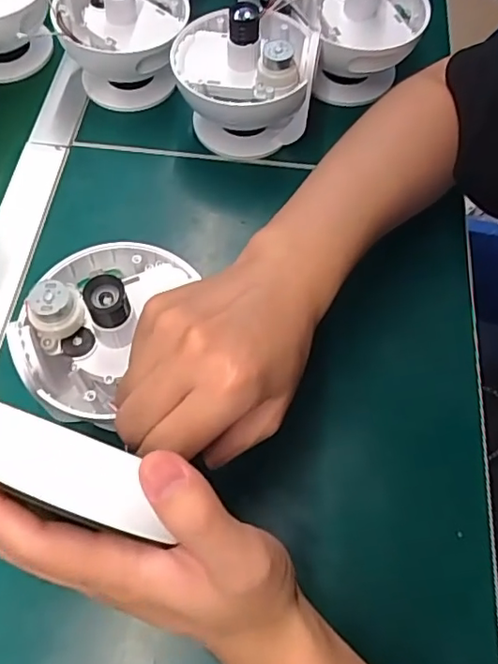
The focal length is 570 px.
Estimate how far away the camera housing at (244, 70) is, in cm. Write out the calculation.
Edges: (244, 1), (244, 159)
True span ≈ 13.6 cm
Apparent span = 159 − 1 = 158 px
Depth = focal length × true span / apparent span = 570 × 13.6 / 158 = 49.1 cm
